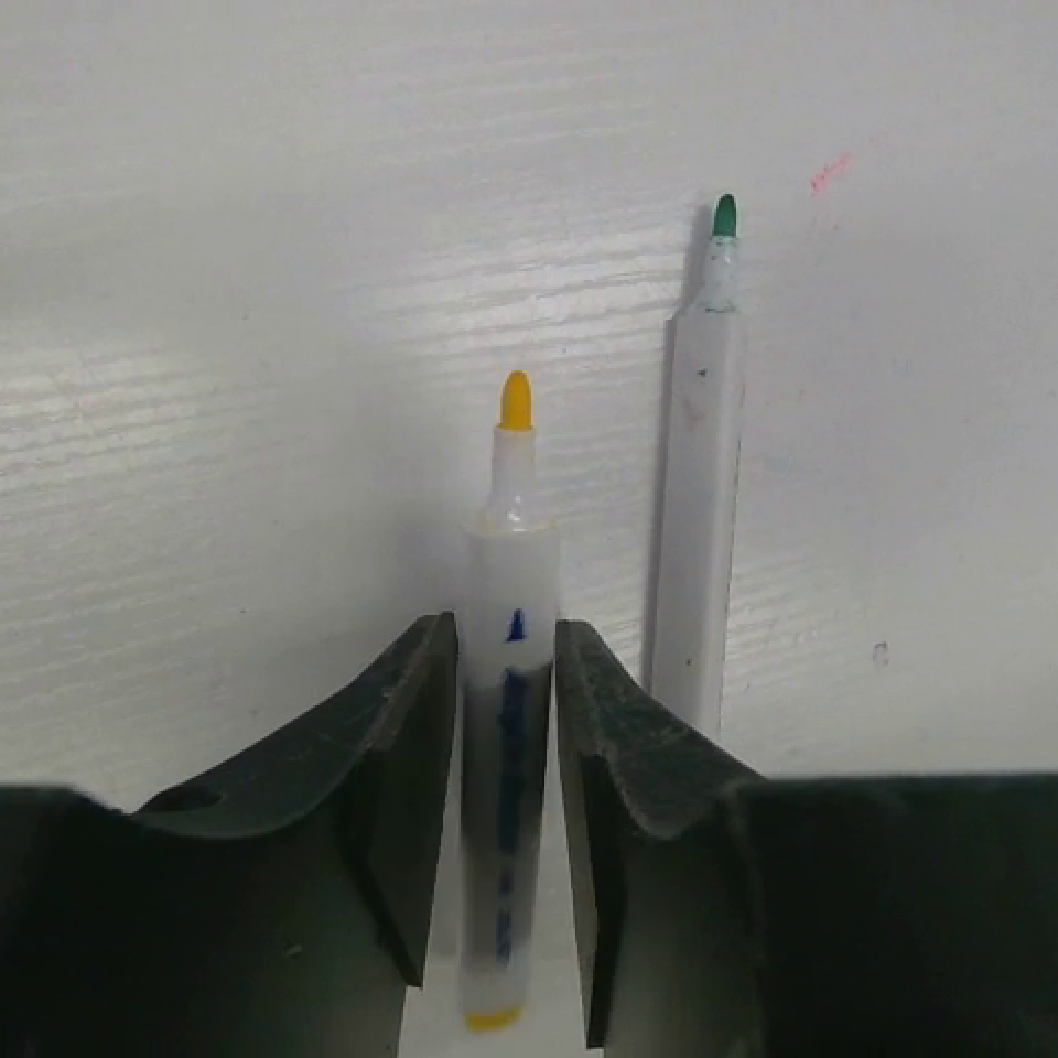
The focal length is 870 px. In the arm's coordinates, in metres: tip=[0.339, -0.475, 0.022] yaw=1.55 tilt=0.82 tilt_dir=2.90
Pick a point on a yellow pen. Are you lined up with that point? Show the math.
Yellow pen: at (505, 554)
Where the gripper would land if it went straight down: (503, 635)
Error right in the image ~ -0.001 m
Error up in the image ~ 0.015 m
Image right, in the arm's axes = (cos(yaw), sin(yaw)) = (cos(1.55), sin(1.55)) = (0.021, 1.000)
Image up, in the arm's axes = (-sin(yaw), cos(yaw)) = (-1.000, 0.021)
Move = error right * image right + error up * image up = -0.001 * (0.021, 1.000) + 0.015 * (-1.000, 0.021) = (-0.015, -0.001) m
Target = tip + move = (0.339, -0.475) + (-0.015, -0.001) = (0.324, -0.476) m
Distance to move = sqrt((-0.015)**2 + (-0.001)**2) = 0.015 m
Lined up (within 0.02 m)? 0.015 < 0.02, so yes
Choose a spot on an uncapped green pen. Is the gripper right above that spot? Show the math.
Uncapped green pen: at (702, 532)
Where the gripper would land if it went straight down: (503, 635)
Error right in the image ~ 0.035 m
Error up in the image ~ 0.017 m
Image right, in the arm's axes = (cos(yaw), sin(yaw)) = (cos(1.55), sin(1.55)) = (0.021, 1.000)
Image up, in the arm's axes = (-sin(yaw), cos(yaw)) = (-1.000, 0.021)
Move = error right * image right + error up * image up = 0.035 * (0.021, 1.000) + 0.017 * (-1.000, 0.021) = (-0.016, 0.035) m
Target = tip + move = (0.339, -0.475) + (-0.016, 0.035) = (0.323, -0.440) m
Distance to move = sqrt((-0.016)**2 + 0.035**2) = 0.038 m
Lined up (within 0.02 m)? 0.038 >= 0.02, so no
